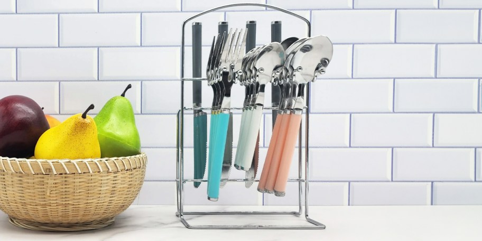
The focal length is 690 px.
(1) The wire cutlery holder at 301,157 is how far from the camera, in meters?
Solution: Around 0.88 m.
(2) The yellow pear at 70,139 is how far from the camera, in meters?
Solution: Around 0.77 m.
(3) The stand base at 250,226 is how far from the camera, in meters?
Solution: Around 0.80 m.
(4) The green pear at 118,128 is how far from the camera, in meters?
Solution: Around 0.83 m.
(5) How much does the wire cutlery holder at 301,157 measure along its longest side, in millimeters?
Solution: Roughly 280 mm.
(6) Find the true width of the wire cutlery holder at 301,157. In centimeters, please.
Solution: Around 17 cm across.
